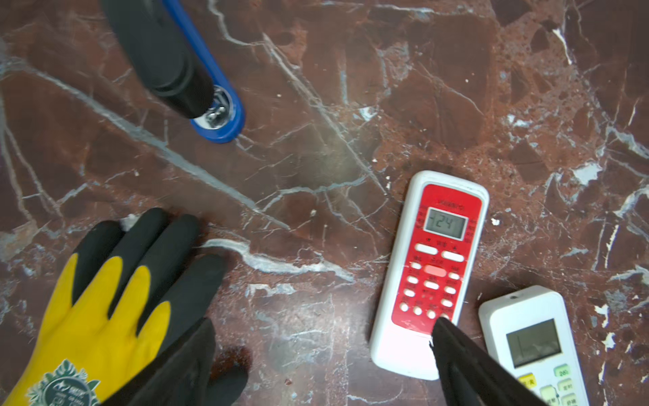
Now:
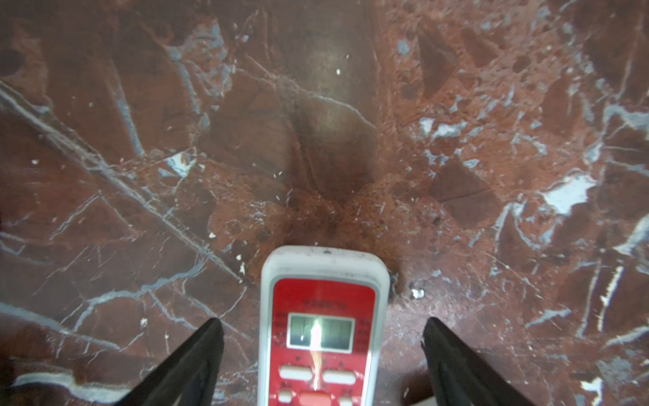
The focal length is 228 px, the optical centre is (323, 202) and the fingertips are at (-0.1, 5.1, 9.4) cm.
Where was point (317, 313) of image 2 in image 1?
[445, 210]
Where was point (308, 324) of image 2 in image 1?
[439, 216]
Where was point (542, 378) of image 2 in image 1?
[570, 298]
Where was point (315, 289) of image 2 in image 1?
[447, 194]
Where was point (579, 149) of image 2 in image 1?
[593, 147]
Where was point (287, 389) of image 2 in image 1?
[417, 261]
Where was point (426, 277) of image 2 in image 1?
[501, 211]
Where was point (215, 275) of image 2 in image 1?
[370, 187]
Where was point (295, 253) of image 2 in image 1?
[435, 173]
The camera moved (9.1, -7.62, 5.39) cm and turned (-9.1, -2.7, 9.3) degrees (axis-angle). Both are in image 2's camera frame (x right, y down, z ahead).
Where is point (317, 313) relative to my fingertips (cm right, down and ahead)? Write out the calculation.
Match in image 1: (445, 210)
Lens distortion: small
With the camera's turn undone = (445, 210) rotated by (9.1, 2.7, -9.3) degrees = (458, 152)
Parallax in y = 152 - 313 = -161 px
Pixels from centre = 152 - 202 = -50 px
Depth = (focal length * move down - pixels from centre * move ahead) / parallax = (228 * (-7.62) - (-50) * 5.39) / (-161) = (-1737.36 - (-269.5)) / (-161) = -1467.86 / (-161) = 9.1 cm
Right of the camera ≈ -0.2 cm
Down from the camera ≈ 4.2 cm
From the fingertips = (right, down, depth) - fingertips = (-0.2, 4.2, 9.1) - (-0.1, 5.1, 9.4) = (-0.1, -0.9, -0.3) cm
Between the fingers? yes
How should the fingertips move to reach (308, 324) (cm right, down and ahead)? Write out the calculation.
Match in image 1: (439, 216)
Lens distortion: small
With the camera's turn undone = (439, 216) rotated by (9.1, 2.7, -9.3) degrees = (452, 159)
Parallax in y = 159 - 324 = -165 px
Pixels from centre = 159 - 202 = -43 px
Depth = (focal length * move down - pixels from centre * move ahead) / parallax = (228 * (-7.62) - (-43) * 5.39) / (-165) = (-1737.36 - (-231.77)) / (-165) = -1505.59 / (-165) = 9.1 cm
Right of the camera ≈ -0.6 cm
Down from the camera ≈ 4.6 cm
From the fingertips = (right, down, depth) - fingertips = (-0.6, 4.6, 9.1) - (-0.1, 5.1, 9.4) = (-0.5, -0.5, -0.3) cm
Between the fingers? yes
